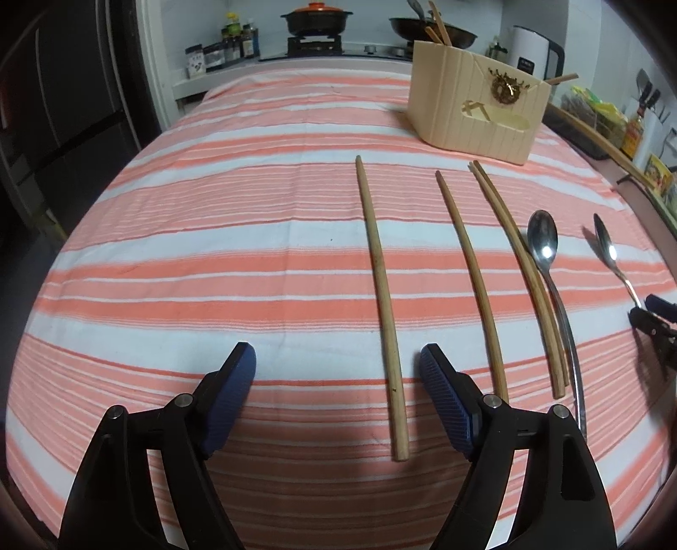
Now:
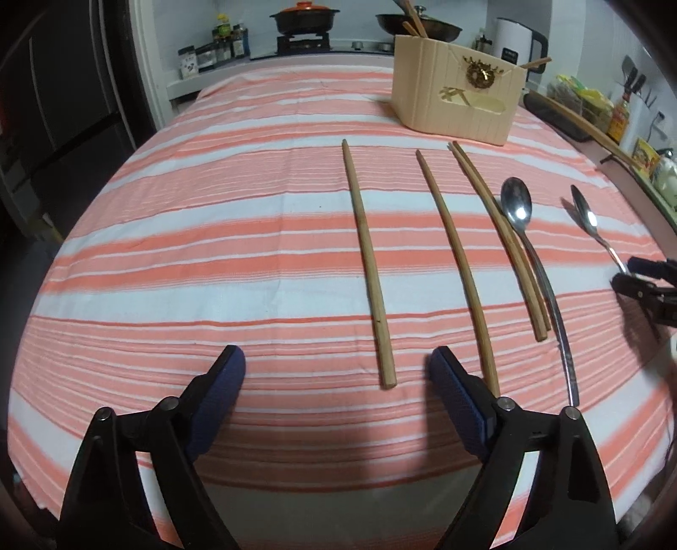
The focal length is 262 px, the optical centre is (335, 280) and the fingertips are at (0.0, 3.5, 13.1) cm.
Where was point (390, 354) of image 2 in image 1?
[405, 425]
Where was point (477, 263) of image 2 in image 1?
[500, 312]
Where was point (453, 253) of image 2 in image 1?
[476, 299]
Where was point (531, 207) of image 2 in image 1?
[557, 243]
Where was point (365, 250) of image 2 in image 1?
[381, 297]
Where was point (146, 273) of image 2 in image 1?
[138, 307]
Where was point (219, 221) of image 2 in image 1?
[218, 251]
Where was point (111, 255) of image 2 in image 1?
[102, 280]
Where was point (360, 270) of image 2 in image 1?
[375, 323]
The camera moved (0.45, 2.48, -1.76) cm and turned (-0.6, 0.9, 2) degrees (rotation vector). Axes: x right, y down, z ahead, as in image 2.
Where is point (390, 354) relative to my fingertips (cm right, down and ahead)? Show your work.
In image 1: (405, 425)
Lens distortion: too large to triangulate
Depth ≈ 11.3 cm
Right of the camera ≈ 2.5 cm
Down from the camera ≈ 3.4 cm
Offset = (right, down, depth) - fingertips = (2.5, 3.4, 11.3) - (0.0, 3.5, 13.1) = (2.5, -0.1, -1.8) cm
Between the fingers? maybe
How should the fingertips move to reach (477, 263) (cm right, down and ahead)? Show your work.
In image 1: (500, 312)
Lens distortion: too large to triangulate
Depth ≈ 14.8 cm
Right of the camera ≈ 8.9 cm
Down from the camera ≈ -1.1 cm
Offset = (right, down, depth) - fingertips = (8.9, -1.1, 14.8) - (0.0, 3.5, 13.1) = (8.9, -4.6, 1.7) cm
Between the fingers? no
